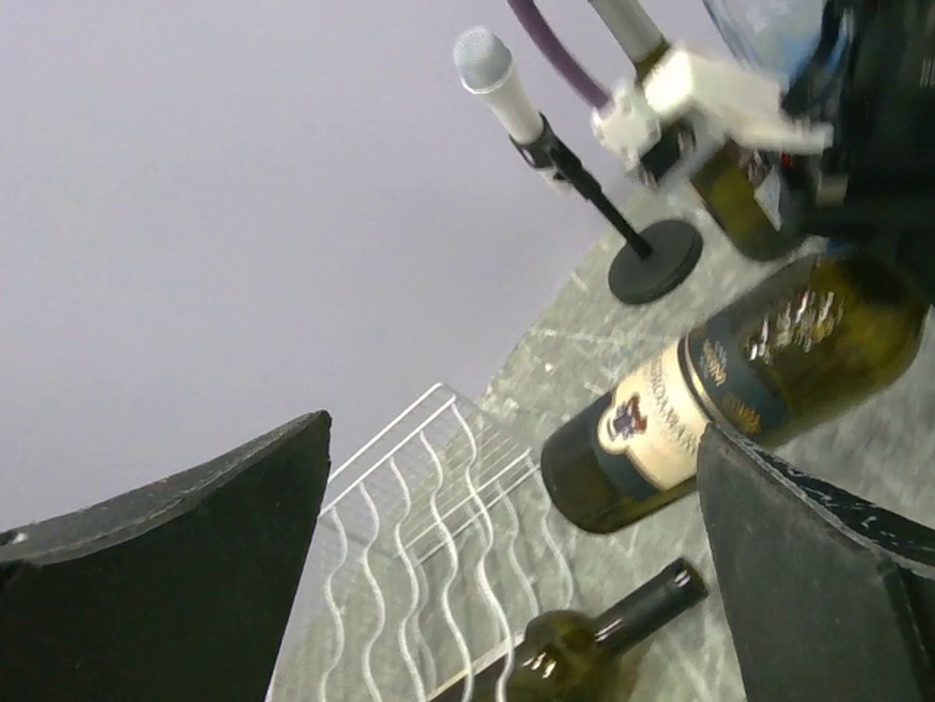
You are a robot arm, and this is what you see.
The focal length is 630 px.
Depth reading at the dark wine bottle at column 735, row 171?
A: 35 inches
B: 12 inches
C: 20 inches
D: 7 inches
C
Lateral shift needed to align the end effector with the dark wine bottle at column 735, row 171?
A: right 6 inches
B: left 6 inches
A
